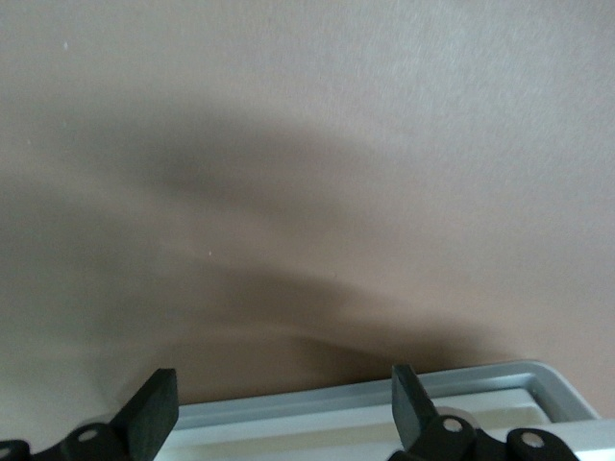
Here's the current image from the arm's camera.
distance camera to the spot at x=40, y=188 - 19 cm
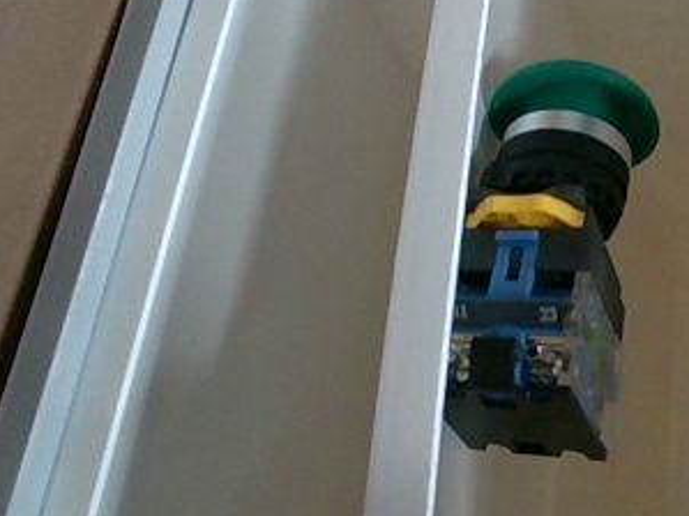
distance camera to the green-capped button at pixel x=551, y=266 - 16 cm
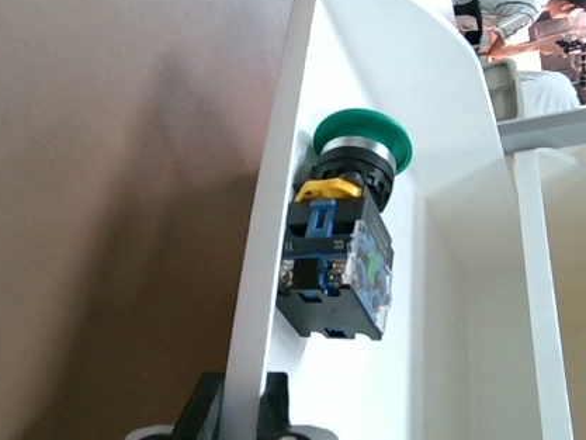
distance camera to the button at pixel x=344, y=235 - 17 cm
